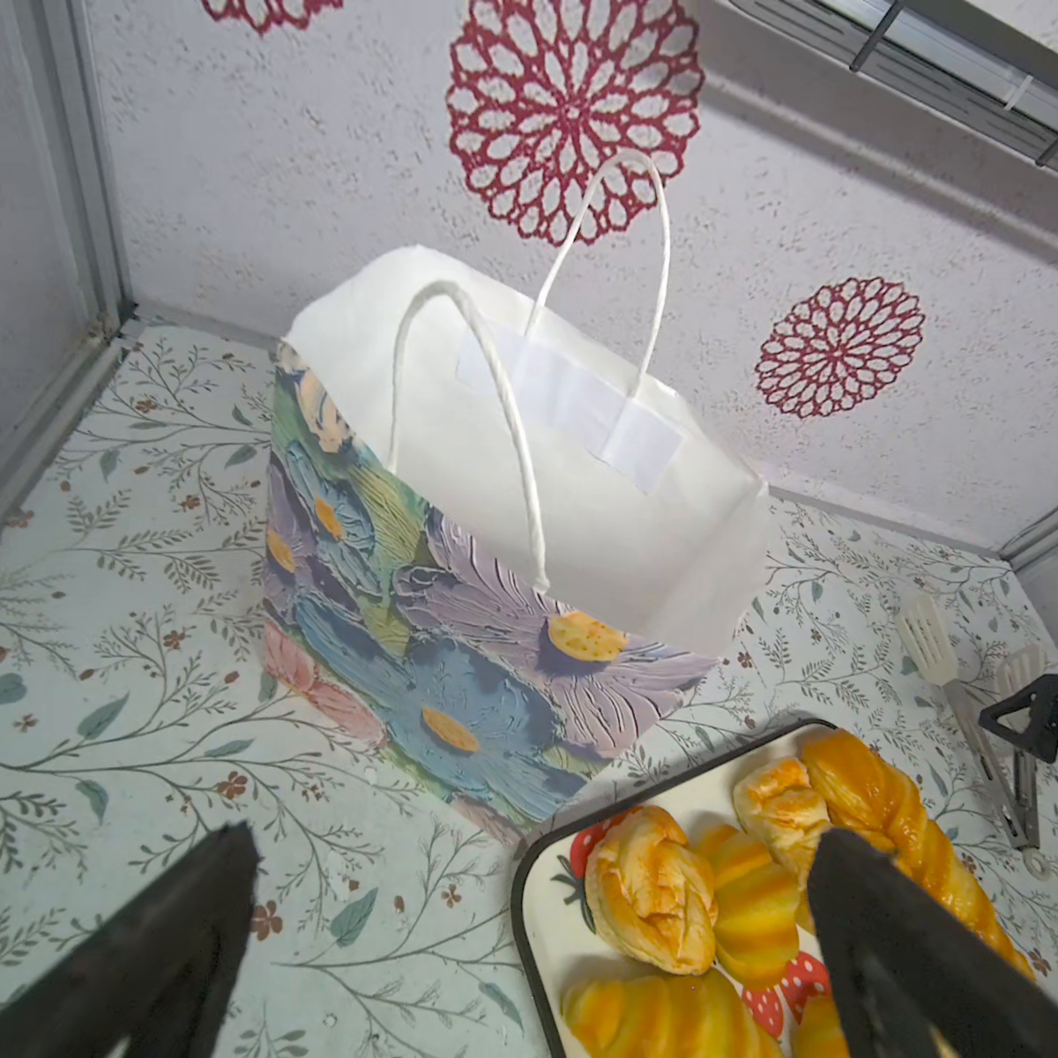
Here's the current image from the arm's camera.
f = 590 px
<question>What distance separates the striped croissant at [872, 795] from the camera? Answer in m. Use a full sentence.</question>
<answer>Seen from the camera, the striped croissant at [872, 795] lies at a depth of 0.479 m.</answer>
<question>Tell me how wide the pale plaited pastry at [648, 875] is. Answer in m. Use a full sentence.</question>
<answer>The real-world width of the pale plaited pastry at [648, 875] is close to 0.083 m.</answer>
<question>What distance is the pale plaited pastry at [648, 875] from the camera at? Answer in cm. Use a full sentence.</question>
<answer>The camera sees the pale plaited pastry at [648, 875] at a depth of 37.7 cm.</answer>
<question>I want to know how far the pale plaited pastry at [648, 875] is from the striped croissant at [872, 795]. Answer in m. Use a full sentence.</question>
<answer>The distance of the pale plaited pastry at [648, 875] from the striped croissant at [872, 795] is about 0.226 m.</answer>
